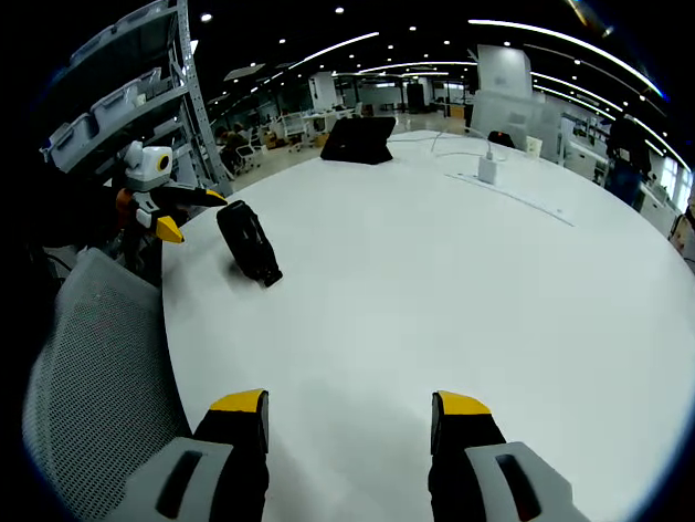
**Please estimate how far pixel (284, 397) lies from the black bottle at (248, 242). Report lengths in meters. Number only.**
0.178

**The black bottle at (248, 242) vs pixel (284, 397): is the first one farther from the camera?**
Yes.

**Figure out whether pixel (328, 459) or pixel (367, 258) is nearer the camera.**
pixel (328, 459)

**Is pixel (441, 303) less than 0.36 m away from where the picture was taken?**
Yes.

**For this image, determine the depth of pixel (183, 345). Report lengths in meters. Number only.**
0.207

